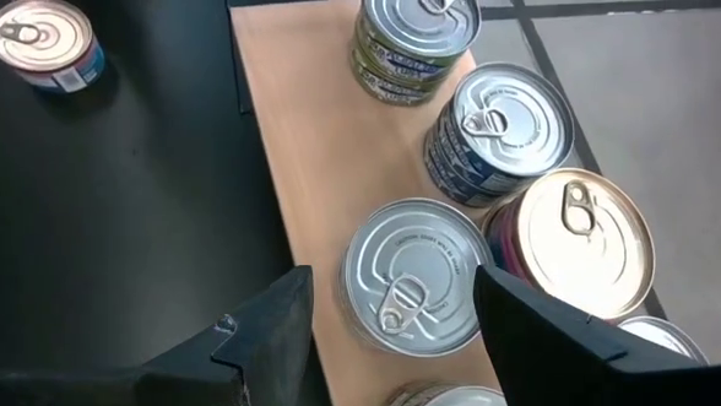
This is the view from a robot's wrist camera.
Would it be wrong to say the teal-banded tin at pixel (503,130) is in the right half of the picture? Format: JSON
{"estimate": "no"}
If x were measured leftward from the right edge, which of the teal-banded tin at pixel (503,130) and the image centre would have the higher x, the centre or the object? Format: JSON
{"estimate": "the centre"}
